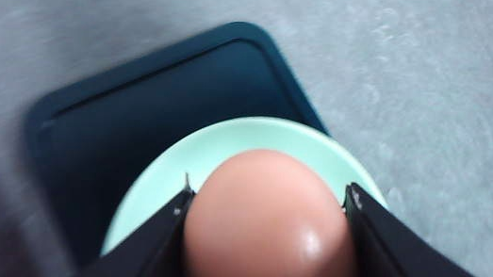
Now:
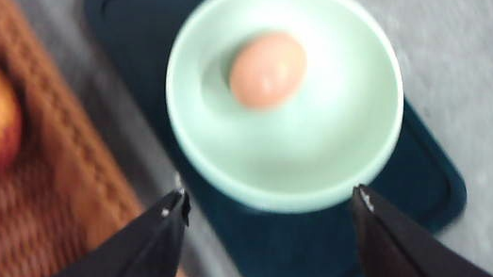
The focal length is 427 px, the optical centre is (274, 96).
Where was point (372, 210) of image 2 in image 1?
on the gripper
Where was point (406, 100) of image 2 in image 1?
hidden
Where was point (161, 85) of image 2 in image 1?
[107, 228]
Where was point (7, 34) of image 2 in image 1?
out of view
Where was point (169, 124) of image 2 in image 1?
out of view
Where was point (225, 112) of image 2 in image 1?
hidden
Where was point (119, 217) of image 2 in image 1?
out of view
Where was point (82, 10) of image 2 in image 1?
[20, 130]
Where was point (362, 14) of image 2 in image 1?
[354, 162]
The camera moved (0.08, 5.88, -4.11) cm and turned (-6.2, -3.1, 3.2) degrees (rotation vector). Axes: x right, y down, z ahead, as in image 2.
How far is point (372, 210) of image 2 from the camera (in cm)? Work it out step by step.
Same point in image 1: it moves with the camera, so can't triangulate
Depth ≈ 10.9 cm
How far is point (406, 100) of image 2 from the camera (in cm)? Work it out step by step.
Same point in image 1: hidden, so can't triangulate
Depth ≈ 31.7 cm
